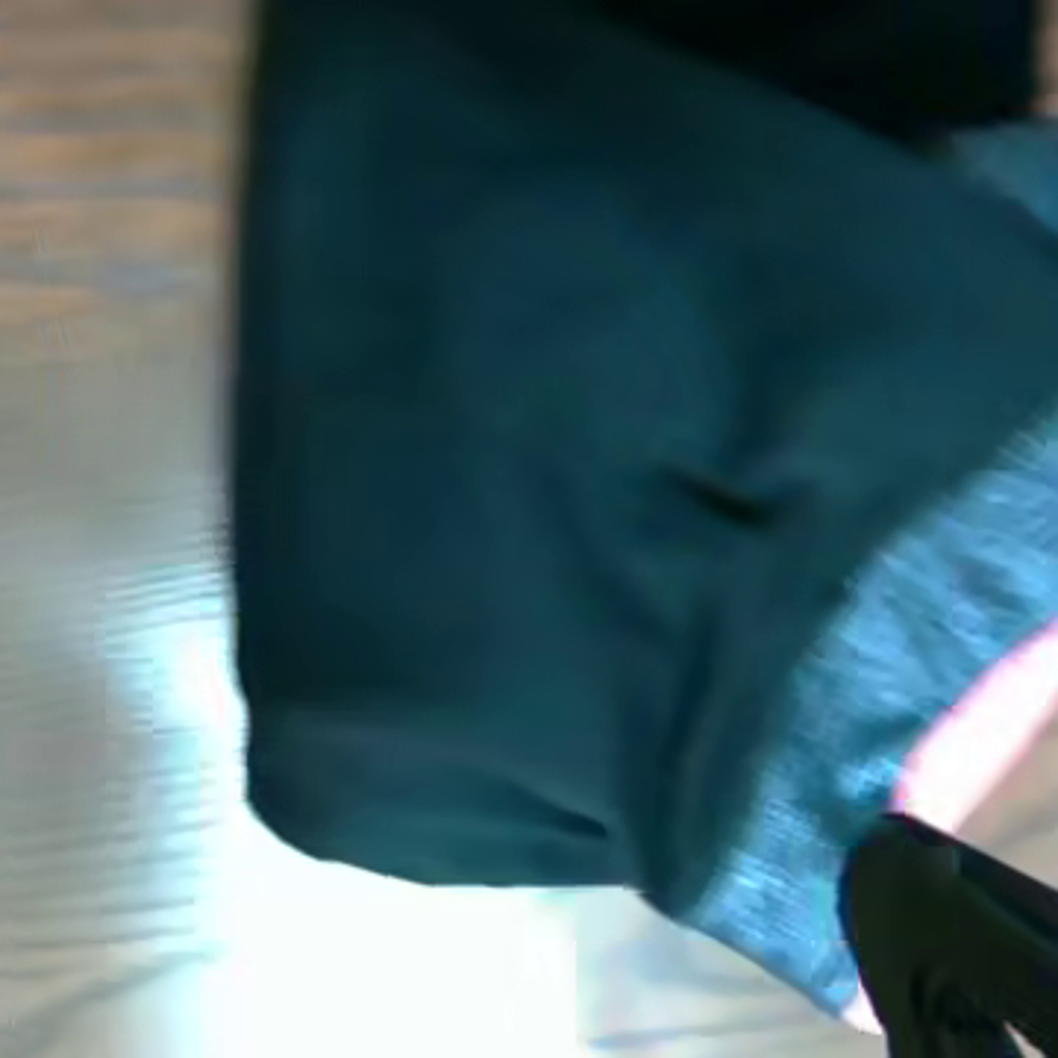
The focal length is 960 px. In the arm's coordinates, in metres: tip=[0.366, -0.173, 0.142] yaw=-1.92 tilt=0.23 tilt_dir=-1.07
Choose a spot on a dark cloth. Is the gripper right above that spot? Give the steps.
Dark cloth: at (653, 327)
Going straight down, the gripper lands at: (300, 503)
Error right in the image ~ 0.081 m
Error up in the image ~ 0.042 m
Image right, in the arm's axes = (cos(yaw), sin(yaw)) = (cos(-1.92), sin(-1.92)) = (-0.342, -0.940)
Image up, in the arm's axes = (-sin(yaw), cos(yaw)) = (0.940, -0.342)
Move = error right * image right + error up * image up = 0.081 * (-0.342, -0.940) + 0.042 * (0.940, -0.342) = (0.012, -0.091) m
Goal = tip + move = (0.366, -0.173) + (0.012, -0.091) = (0.378, -0.264) m
Distance to move = sqrt(0.012**2 + (-0.091)**2) = 0.092 m
Lined up (within 0.02 m)? 0.092 >= 0.02, so no
